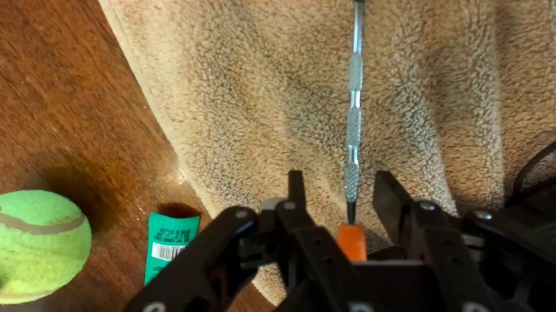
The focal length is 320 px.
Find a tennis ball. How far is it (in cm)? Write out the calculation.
Location: (45, 229)
Edge pixels: (45, 191), (45, 295)
Size in pixels = 295 - 191 = 104 px
Real size ≈ 5.8 cm
Distance from the camera = focal length · real size / size in pixels = 320 · 5.8 / 104 = 17.8 cm
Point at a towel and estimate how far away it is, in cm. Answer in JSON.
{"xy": [238, 61], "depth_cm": 17.0}
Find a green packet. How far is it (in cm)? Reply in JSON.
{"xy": [172, 232], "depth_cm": 20.5}
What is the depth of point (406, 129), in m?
0.18
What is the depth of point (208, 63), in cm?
17.0
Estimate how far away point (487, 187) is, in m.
0.19
